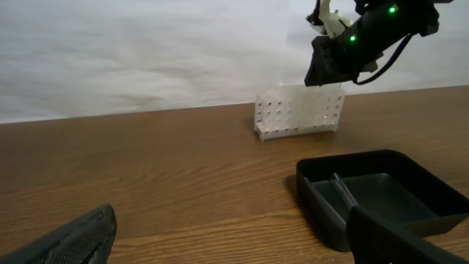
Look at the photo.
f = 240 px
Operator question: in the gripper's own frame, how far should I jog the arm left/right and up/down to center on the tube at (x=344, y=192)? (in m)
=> right 0.155 m / down 0.159 m
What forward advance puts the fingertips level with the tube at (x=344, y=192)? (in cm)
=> 21.0 cm
